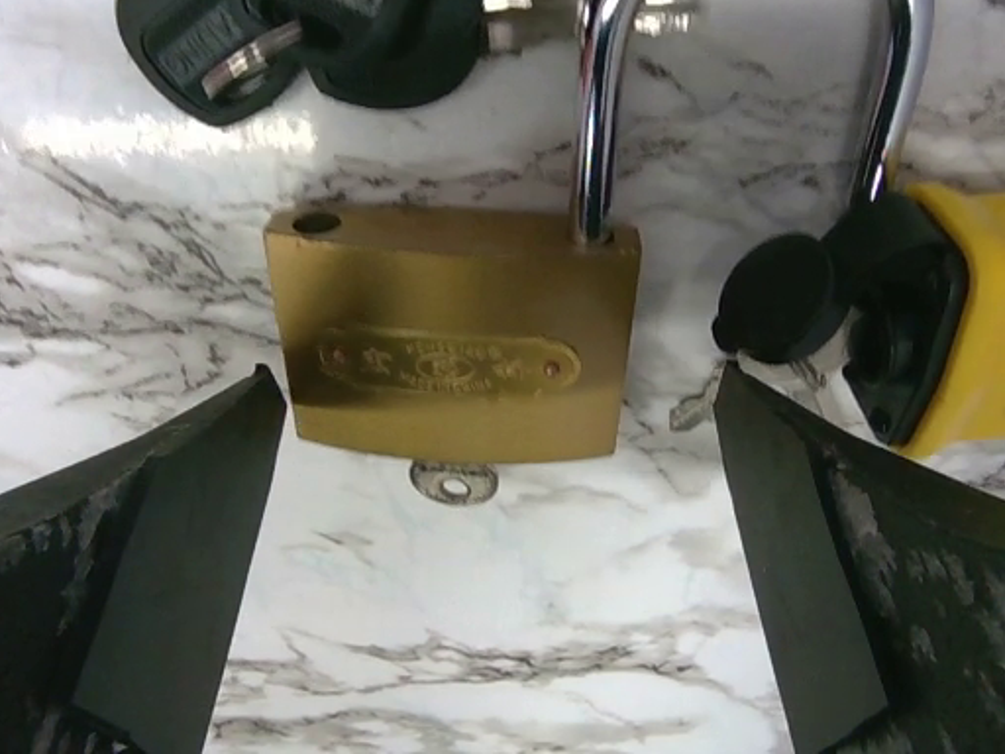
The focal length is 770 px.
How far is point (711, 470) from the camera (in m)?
0.180
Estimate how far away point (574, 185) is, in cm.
13.2
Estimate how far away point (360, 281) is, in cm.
13.5
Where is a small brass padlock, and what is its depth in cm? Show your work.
Location: (450, 332)
Opposite edges: (283, 342), (636, 278)
Apparent size = √((636 - 283)² + (342 - 278)²) = 359 px
True size ≈ 6.7 cm
Distance from the camera = focal length · true size / apparent size = 770 · 6.7 / 359 = 14.4 cm
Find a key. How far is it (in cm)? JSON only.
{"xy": [179, 26], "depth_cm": 12.2}
